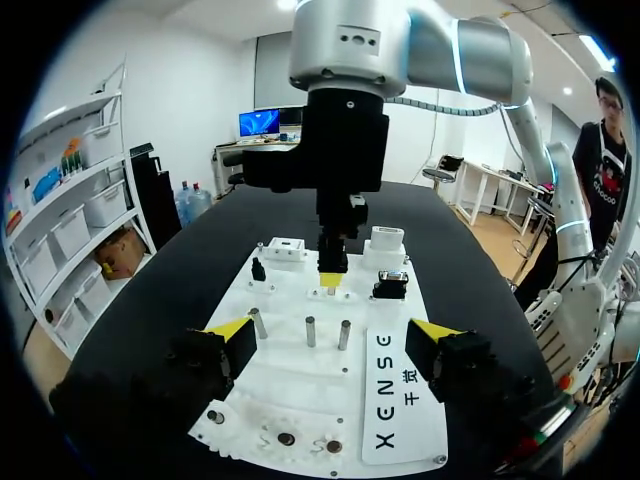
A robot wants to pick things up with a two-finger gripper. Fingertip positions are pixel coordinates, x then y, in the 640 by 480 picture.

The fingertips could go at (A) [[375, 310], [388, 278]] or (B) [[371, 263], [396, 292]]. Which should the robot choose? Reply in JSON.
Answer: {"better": "A", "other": "finger_hits_object"}

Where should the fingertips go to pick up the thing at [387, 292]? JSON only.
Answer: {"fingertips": [[376, 277], [404, 312]]}

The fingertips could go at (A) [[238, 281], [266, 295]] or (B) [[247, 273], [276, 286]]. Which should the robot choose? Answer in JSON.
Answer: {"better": "B", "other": "slips"}

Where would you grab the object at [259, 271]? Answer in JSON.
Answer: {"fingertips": [[249, 279], [272, 279]]}

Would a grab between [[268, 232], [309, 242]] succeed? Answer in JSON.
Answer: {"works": false, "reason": "misses"}

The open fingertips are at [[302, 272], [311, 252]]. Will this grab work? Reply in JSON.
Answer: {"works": false, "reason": "slips"}

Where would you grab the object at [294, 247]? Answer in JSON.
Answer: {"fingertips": [[261, 251], [311, 253]]}

